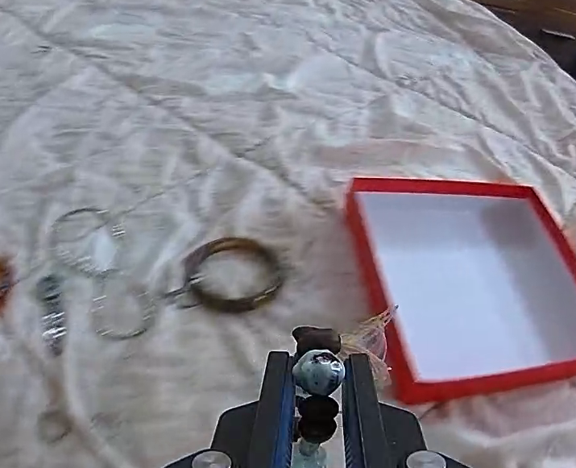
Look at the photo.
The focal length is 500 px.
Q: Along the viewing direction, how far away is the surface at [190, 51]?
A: 676 millimetres
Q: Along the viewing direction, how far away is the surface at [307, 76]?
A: 650 millimetres
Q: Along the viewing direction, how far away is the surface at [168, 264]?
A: 394 millimetres
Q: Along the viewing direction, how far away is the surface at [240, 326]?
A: 362 millimetres
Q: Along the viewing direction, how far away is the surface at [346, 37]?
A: 779 millimetres
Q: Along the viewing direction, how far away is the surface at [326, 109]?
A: 593 millimetres
